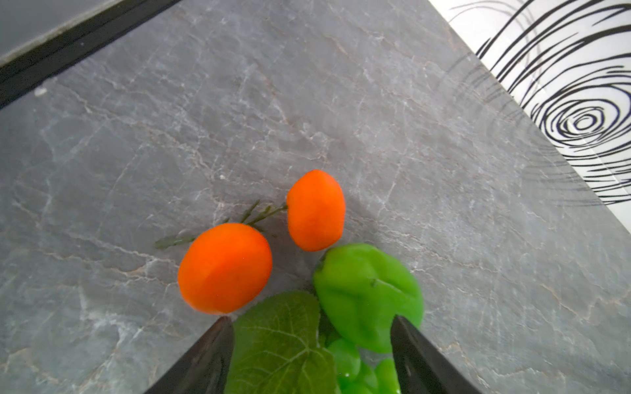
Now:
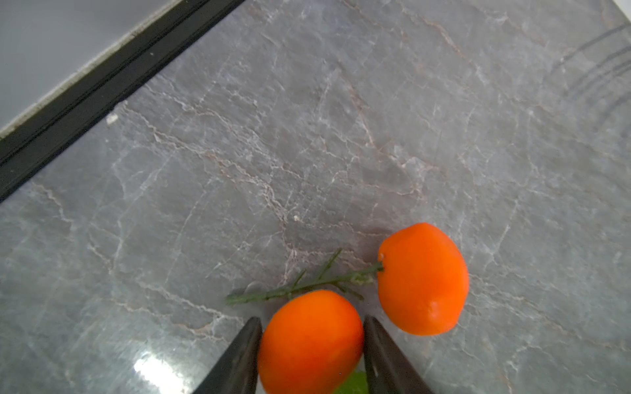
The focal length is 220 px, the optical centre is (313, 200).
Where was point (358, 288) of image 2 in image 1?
[273, 230]
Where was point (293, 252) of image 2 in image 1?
[220, 204]
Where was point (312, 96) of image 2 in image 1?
[233, 82]
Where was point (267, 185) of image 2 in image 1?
[195, 151]
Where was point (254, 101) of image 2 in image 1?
[182, 84]
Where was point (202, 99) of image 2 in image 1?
[133, 80]
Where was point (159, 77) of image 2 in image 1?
[90, 60]
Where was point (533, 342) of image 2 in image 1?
[418, 267]
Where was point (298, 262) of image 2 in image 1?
[225, 212]
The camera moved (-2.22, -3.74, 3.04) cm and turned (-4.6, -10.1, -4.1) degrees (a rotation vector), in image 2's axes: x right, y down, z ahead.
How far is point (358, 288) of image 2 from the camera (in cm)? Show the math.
Same point in image 1: (273, 230)
Lens distortion: small
Corrected for the turn = (273, 230) rotated by (4.6, 10.1, 4.1) degrees = (311, 210)
Parallax in y = 210 − 288 = -78 px
Pixels from centre = 210 − 200 = 10 px
Depth = (focal length × move down − pixels from centre × move ahead) ÷ parallax = (220 × (-3.74) − 10 × 3.04) ÷ (-78) = (-822.8 − 30.4) ÷ (-78) = -853.2 ÷ (-78) = 10.9 cm
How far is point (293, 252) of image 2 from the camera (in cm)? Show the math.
Same point in image 1: (220, 204)
Lens distortion: small
Corrected for the turn = (220, 204) rotated by (4.6, 10.1, 4.1) degrees = (263, 182)
Parallax in y = 182 − 252 = -70 px
Pixels from centre = 182 − 200 = -18 px
Depth = (focal length × move down − pixels from centre × move ahead) ÷ parallax = (220 × (-3.74) − (-18) × 3.04) ÷ (-70) = (-822.8 − (-54.72)) ÷ (-70) = -768.08 ÷ (-70) = 11.0 cm
